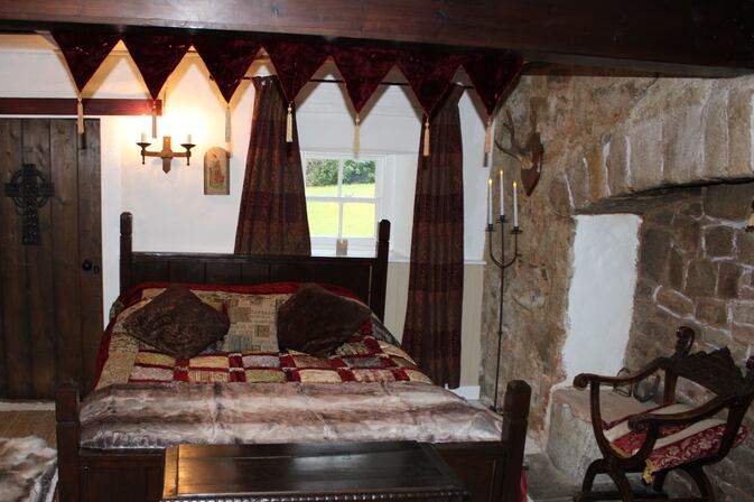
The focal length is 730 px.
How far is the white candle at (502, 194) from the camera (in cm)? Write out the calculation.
Endpoints: (502, 169), (502, 220)
True size ≈ 31.5 cm
Apparent size = 220 − 169 = 51 px
Distance = focal length × true size / apparent size = 730 × 31.5 / 51 = 450.9 cm
